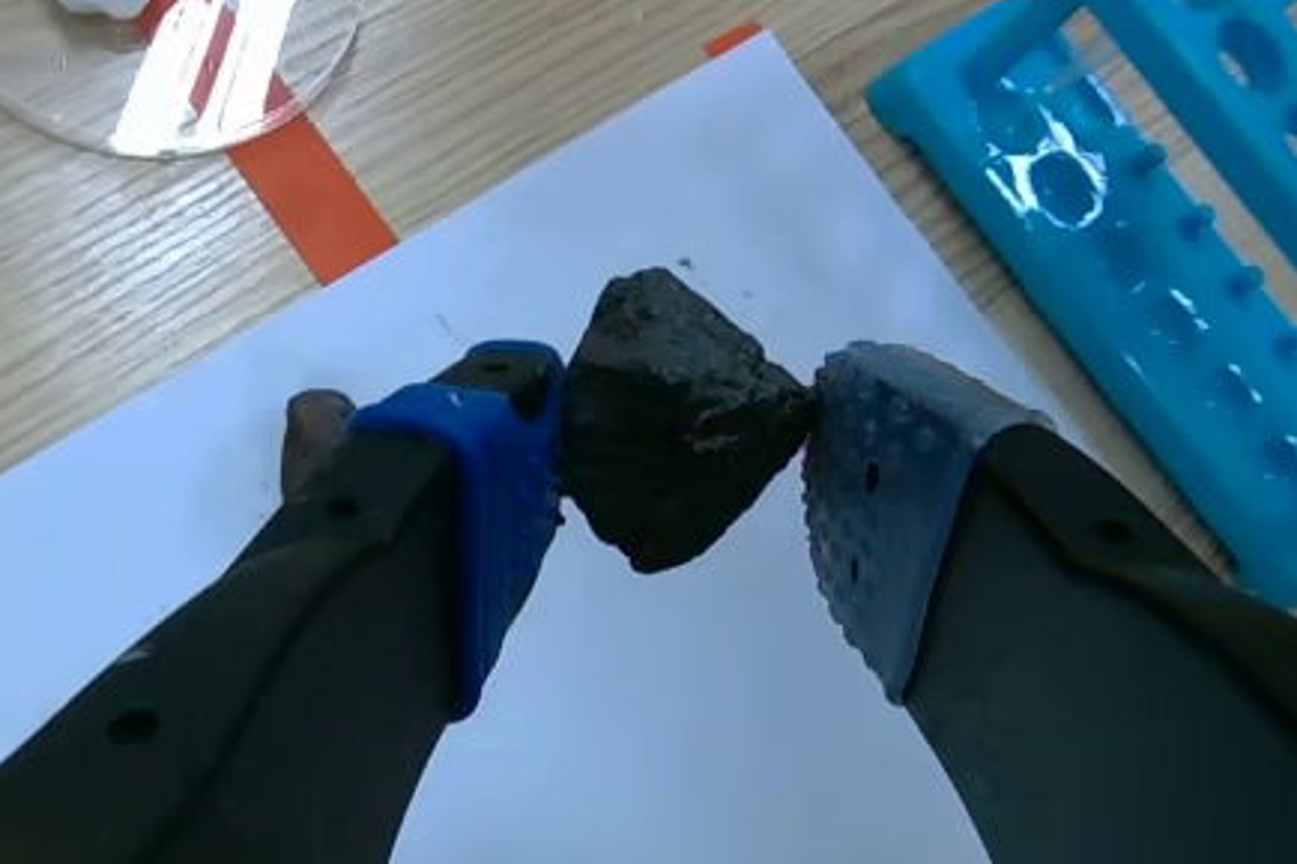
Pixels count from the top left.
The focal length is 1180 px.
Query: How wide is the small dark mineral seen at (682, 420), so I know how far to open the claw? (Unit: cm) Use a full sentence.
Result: The small dark mineral seen at (682, 420) is roughly 2.7 cm across.
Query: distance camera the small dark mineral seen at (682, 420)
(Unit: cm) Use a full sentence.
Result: The distance from the camera to the small dark mineral seen at (682, 420) is 12.9 cm.
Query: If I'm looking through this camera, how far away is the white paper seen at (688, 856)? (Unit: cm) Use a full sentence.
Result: Measured from the camera, the white paper seen at (688, 856) is 22.9 cm away.
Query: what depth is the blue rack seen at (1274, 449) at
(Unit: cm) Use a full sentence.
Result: The distance from the camera to the blue rack seen at (1274, 449) comes out to 29.1 cm.
